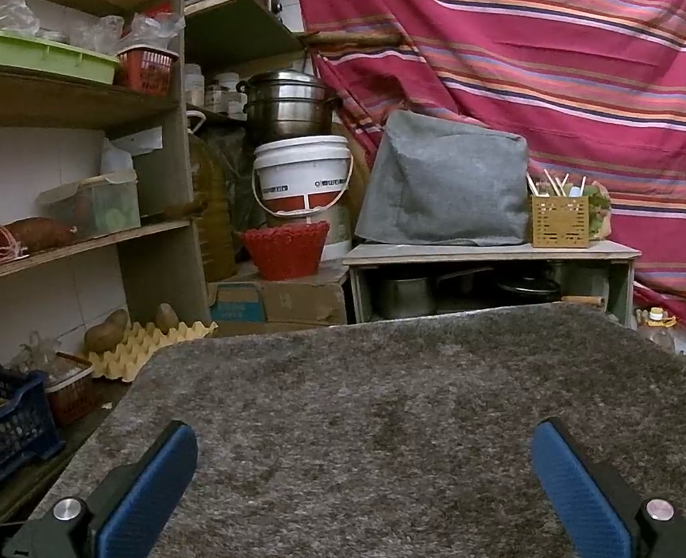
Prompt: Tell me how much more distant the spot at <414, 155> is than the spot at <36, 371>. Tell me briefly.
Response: Estimated 0.549 m.

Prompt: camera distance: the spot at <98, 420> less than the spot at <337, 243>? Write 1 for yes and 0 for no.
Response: 1

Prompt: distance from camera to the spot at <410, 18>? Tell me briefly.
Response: 1.184 m.

